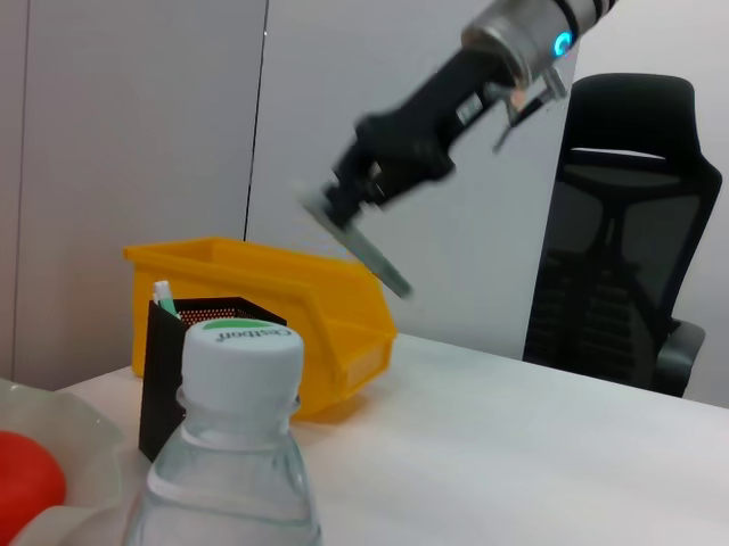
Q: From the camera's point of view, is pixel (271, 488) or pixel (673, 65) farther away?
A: pixel (673, 65)
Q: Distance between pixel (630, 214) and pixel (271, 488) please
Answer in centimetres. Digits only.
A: 170.8
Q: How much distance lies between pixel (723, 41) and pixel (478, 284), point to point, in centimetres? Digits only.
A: 137.6
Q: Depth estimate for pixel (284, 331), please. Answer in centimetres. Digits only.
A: 19.2
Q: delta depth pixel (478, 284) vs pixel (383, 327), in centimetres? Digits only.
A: 22.9
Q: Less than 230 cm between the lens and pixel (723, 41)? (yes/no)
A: Yes.
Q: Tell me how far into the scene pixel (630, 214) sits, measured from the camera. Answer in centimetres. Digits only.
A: 172.7
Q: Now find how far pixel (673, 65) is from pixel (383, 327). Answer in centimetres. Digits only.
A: 157.2
